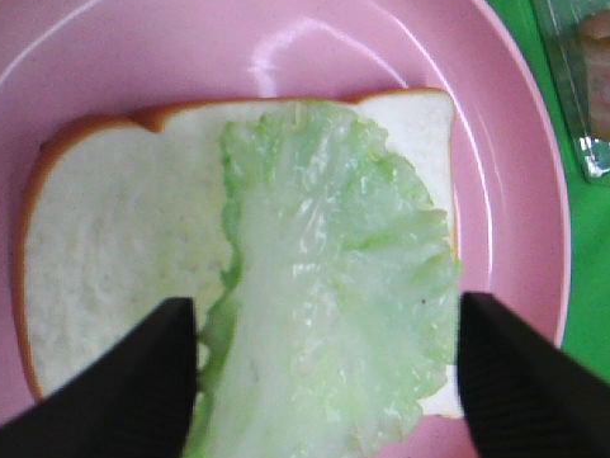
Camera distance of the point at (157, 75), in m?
~0.175 metres.

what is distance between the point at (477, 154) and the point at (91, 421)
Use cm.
~16.8 centimetres.

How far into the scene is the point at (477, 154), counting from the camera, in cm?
~21.5 centimetres.

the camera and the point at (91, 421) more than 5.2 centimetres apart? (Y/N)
Y.

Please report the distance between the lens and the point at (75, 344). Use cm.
~15.7 centimetres.

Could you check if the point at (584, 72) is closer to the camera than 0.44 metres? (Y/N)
Y.

